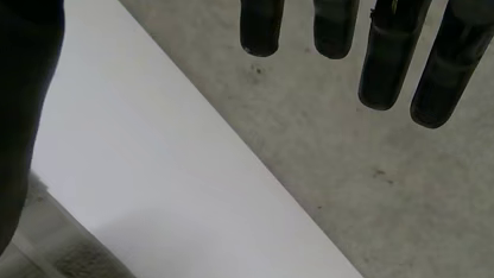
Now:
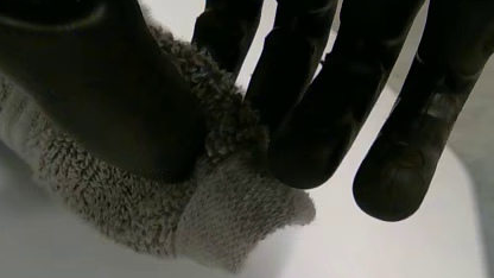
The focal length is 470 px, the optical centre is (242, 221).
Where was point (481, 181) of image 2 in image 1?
out of view
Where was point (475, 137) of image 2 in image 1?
out of view
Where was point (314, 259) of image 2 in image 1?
out of view
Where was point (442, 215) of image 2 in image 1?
out of view
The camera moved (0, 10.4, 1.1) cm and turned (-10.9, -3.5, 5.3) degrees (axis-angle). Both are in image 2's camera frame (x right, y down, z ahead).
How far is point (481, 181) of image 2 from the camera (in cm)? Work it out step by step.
Match in image 1: out of view, so can't triangulate
Depth by eye ≈ 63.4 cm
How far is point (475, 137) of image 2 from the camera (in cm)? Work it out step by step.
Match in image 1: out of view, so can't triangulate
Depth by eye ≈ 60.9 cm
